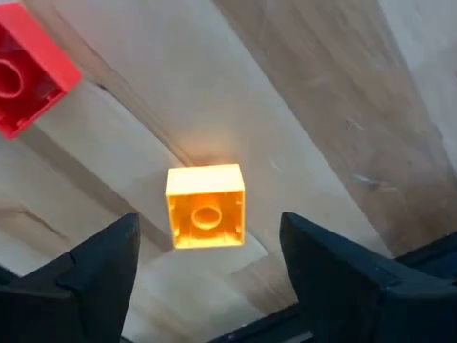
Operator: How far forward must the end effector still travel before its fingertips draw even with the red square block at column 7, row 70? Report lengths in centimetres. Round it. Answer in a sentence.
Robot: Measured along the approach axis, the fingertips are short of the red square block at column 7, row 70 by 2cm.
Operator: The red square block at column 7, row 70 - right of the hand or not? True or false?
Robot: false
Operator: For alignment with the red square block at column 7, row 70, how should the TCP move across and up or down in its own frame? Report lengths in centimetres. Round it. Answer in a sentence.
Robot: The alignment correction needed for the red square block at column 7, row 70 in the end effector's frame is 7cm left and 5cm up.
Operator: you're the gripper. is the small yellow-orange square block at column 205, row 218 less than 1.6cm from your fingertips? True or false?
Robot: false
